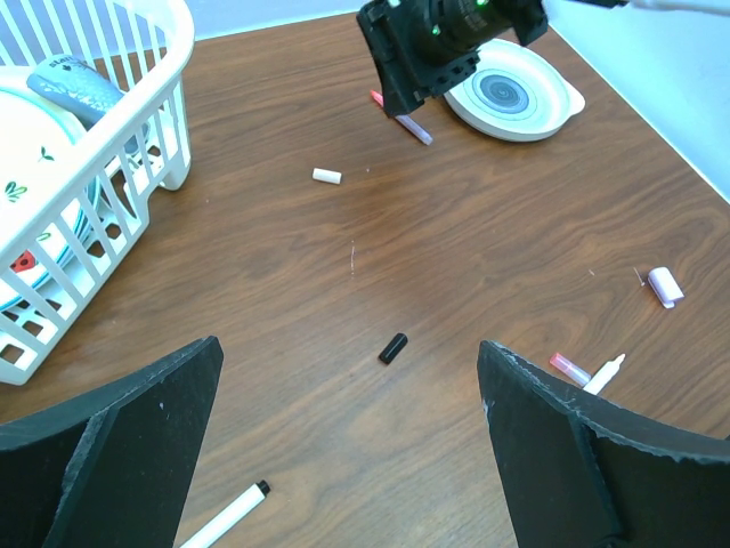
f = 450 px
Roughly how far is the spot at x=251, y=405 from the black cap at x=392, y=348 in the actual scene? 0.133 m
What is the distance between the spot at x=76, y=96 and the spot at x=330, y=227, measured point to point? 0.258 m
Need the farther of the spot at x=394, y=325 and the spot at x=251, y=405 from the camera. The spot at x=394, y=325
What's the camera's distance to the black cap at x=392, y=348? 0.409 m
